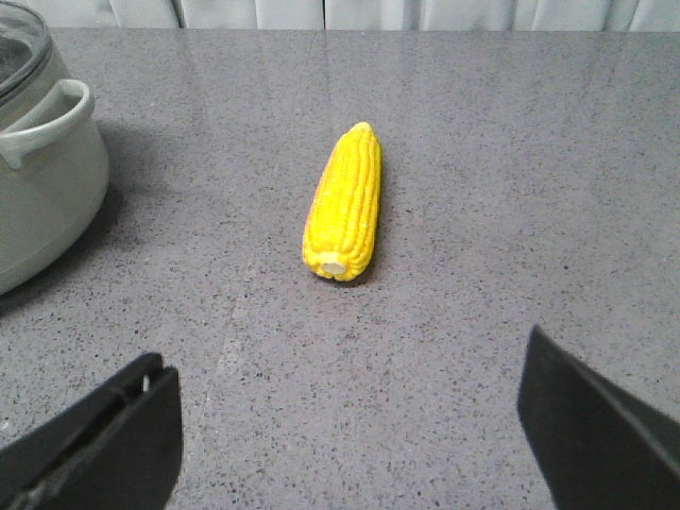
### What would it take, sideways and vertically, for the arm to point at the pot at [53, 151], in cm? Use signs: + is right and down.
(-19.3, -0.5)

### Q: lateral offset of the corn from the end effector's fingertips. [cm] Positive means right.
-0.4

### Would the pot remain out ahead of the end effector after it moves 40 cm forward? Reply YES or NO.
NO

### Tool tip moves 10 cm along its heading. Still short of the corn afterwards? Reply YES or NO.
YES

